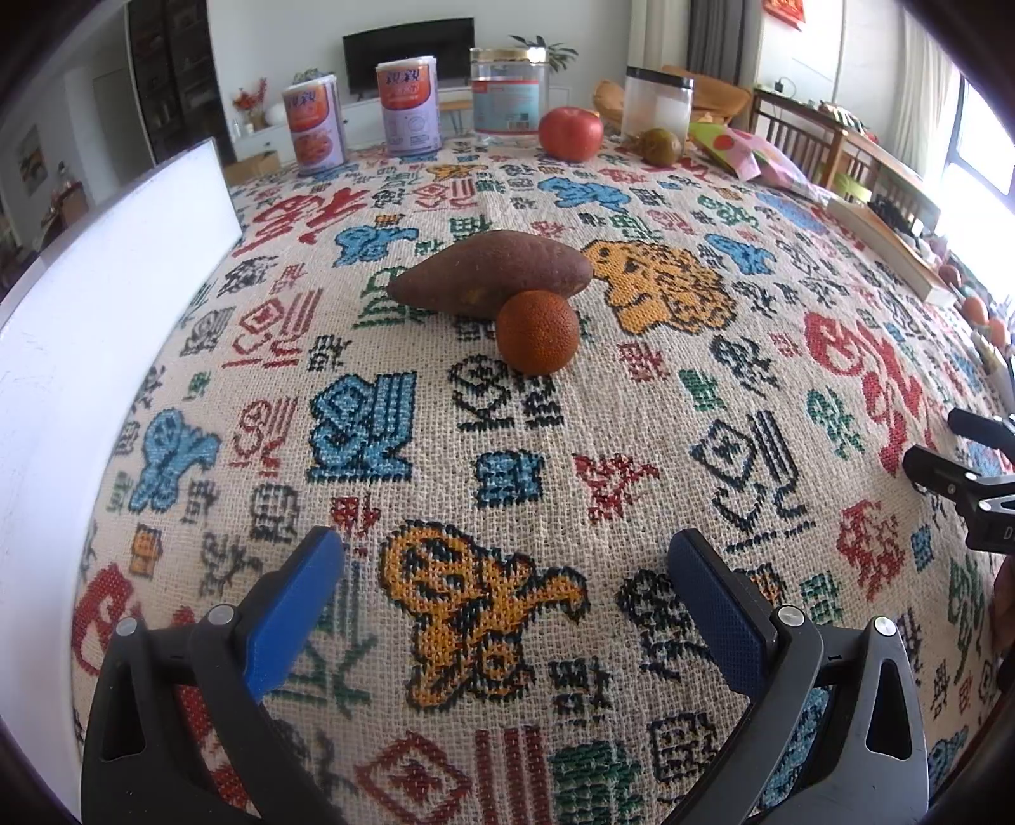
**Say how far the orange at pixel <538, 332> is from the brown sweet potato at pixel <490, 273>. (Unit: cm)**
3.5

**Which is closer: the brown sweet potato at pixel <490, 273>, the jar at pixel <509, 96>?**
brown sweet potato

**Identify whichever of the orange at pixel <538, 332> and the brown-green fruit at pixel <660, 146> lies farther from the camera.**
brown-green fruit

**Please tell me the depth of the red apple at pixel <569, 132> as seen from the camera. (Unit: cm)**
29.9

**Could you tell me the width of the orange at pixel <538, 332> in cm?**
3.1

